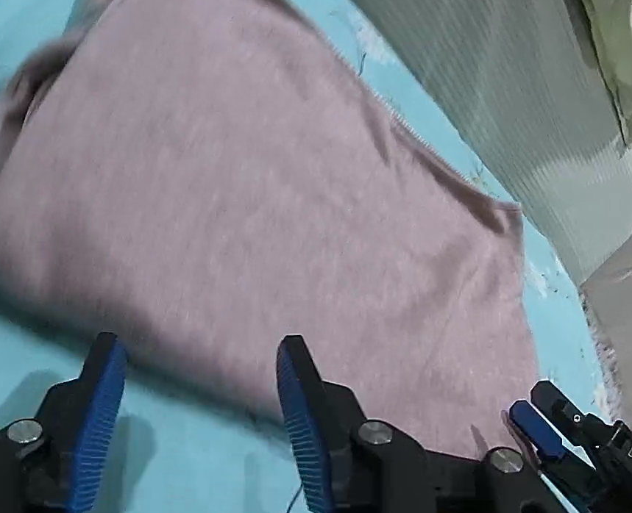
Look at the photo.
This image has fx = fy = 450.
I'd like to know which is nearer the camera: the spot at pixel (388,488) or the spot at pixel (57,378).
In the comparison between the spot at pixel (388,488) and the spot at pixel (57,378), the closer to the camera is the spot at pixel (388,488).
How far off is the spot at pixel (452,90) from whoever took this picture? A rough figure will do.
The range from the camera to the spot at pixel (452,90) is 22 inches.
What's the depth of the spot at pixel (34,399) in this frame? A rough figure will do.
The range from the camera to the spot at pixel (34,399) is 4 inches.
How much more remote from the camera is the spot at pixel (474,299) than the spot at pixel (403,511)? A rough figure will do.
Along the optical axis, the spot at pixel (474,299) lies beyond the spot at pixel (403,511) by 13 inches.
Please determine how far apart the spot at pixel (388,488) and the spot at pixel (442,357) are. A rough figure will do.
A straight line from the spot at pixel (388,488) to the spot at pixel (442,357) would be 10 inches long.
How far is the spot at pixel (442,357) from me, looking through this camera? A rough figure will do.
In this image, the depth of the spot at pixel (442,357) is roughly 12 inches.
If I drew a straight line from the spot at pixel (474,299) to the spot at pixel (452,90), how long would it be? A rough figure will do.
The distance from the spot at pixel (474,299) to the spot at pixel (452,90) is 12 inches.
